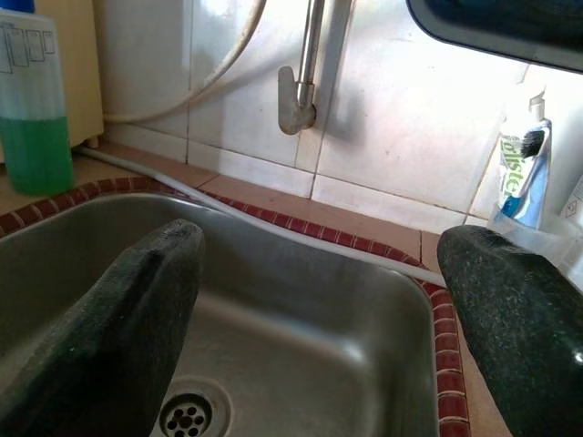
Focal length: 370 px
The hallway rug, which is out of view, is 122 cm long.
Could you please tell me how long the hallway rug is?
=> 122 cm
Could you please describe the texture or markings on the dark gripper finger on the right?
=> Rough with pale specks
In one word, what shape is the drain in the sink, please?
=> Round
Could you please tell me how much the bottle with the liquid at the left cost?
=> Can't tell from the photo
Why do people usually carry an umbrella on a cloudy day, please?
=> They carry one to stay dry in case it rains.
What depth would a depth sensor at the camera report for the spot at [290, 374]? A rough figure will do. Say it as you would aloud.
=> Seventeen inches.
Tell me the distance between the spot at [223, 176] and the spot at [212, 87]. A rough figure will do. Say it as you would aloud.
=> Five inches.
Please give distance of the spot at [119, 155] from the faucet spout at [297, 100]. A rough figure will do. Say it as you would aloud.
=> Eleven inches.
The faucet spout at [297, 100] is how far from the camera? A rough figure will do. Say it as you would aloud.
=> Fifteen inches.
